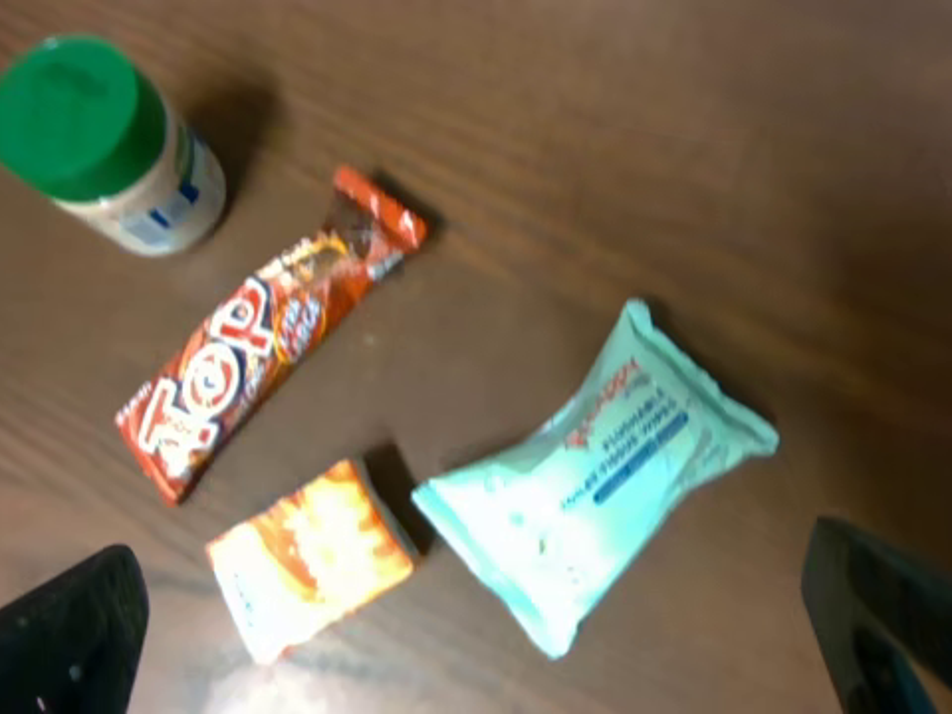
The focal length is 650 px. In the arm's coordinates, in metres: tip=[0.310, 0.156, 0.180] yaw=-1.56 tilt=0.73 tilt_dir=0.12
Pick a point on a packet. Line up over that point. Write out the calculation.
Packet: pixel (554, 508)
Spot straight below the gripper: (504, 568)
Gap right in the image ≈ 0.019 m
Gap up in the image ≈ 0.022 m
Image right, in the arm's axes = (cos(yaw), sin(yaw)) = (cos(-1.56), sin(-1.56)) = (0.011, -1.000)
Image up, in the arm's axes = (-sin(yaw), cos(yaw)) = (1.000, 0.011)
Move = gap right · image right + gap up · image up = 0.019 · (0.011, -1.000) + 0.022 · (1.000, 0.011) = (0.022, -0.019) m
Target = tip + move = (0.310, 0.156) + (0.022, -0.019) = (0.332, 0.137) m
Length of the move = √(0.022² + (-0.019)²) = 0.029 m
Lined up before moving (within 0.02 m)? 0.029 ≥ 0.02, so no
